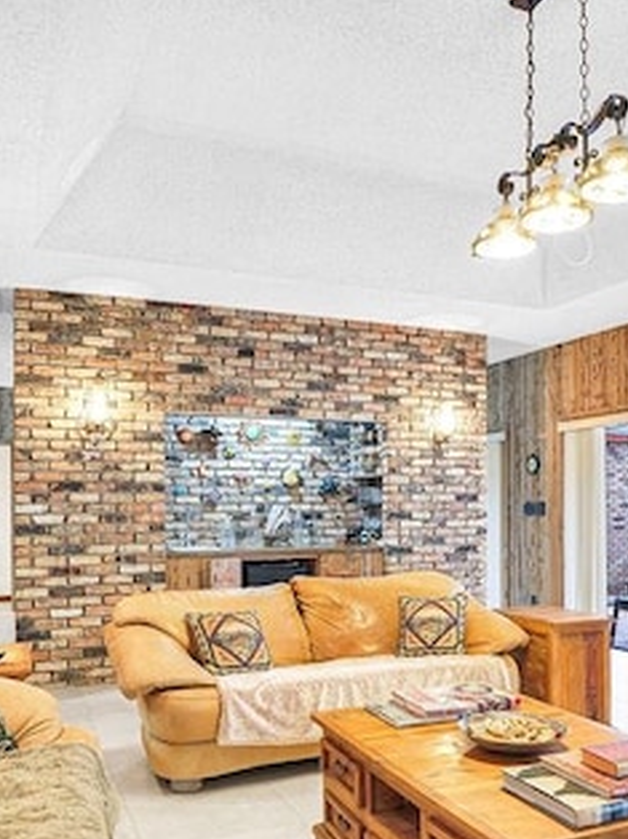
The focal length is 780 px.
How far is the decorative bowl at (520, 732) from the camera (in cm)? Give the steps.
Opposite edges: (462, 732), (566, 732)
Actual span ~ 31.2 cm
Span in pixels = 566 - 462 = 104 px
Depth = focal length * actual span / span in pixels = 780 * 31.2 / 104 = 234.0 cm
